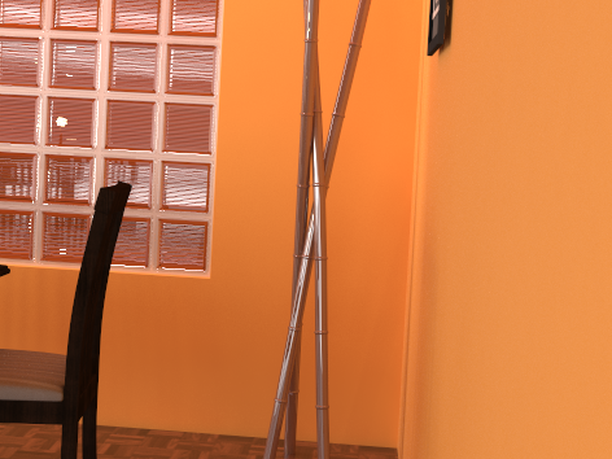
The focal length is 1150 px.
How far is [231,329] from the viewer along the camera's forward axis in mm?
3470

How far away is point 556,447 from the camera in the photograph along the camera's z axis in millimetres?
830

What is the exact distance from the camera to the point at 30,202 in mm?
3479

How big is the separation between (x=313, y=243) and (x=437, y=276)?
3.43 ft

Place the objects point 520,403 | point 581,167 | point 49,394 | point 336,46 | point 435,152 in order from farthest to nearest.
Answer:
1. point 336,46
2. point 435,152
3. point 49,394
4. point 520,403
5. point 581,167

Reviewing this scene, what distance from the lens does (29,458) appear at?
314 cm

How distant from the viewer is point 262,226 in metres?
3.44

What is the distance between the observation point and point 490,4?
144 cm

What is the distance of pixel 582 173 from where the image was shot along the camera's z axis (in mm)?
782

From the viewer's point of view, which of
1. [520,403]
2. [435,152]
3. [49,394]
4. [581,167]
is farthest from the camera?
[435,152]

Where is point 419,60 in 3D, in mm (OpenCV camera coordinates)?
(333, -498, 3373)

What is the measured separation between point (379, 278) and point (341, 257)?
0.42 feet

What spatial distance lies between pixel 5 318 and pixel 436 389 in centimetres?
187

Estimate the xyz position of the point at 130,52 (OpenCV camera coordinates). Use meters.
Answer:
(-0.53, -0.53, 3.43)

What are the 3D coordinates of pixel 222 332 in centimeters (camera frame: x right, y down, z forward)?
(-25, 31, 347)

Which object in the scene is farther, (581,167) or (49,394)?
(49,394)

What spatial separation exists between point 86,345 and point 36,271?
117cm

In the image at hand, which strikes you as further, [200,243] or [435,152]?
[200,243]

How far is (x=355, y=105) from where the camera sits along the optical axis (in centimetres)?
339

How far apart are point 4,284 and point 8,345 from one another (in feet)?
0.62

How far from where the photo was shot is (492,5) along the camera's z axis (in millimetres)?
1422

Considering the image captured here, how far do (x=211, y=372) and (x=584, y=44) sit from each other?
278 cm

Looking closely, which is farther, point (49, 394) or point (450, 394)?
point (49, 394)
